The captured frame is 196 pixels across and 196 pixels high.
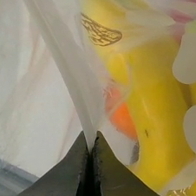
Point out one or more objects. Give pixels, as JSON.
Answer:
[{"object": "zipper", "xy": [37, 15]}]

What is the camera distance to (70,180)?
0.093 metres

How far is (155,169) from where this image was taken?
0.202 meters

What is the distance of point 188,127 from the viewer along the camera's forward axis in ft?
0.671

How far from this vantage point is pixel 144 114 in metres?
0.199

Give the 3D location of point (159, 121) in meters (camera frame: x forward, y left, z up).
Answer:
(0.197, -0.036, -0.013)

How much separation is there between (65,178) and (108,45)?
0.116 meters

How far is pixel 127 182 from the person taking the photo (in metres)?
0.093

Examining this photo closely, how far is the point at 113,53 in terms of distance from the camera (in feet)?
0.641

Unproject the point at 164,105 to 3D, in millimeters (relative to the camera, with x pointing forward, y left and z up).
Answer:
(197, -39, -4)

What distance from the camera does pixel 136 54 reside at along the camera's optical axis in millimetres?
193

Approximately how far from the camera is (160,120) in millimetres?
198

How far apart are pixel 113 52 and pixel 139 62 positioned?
0.053ft
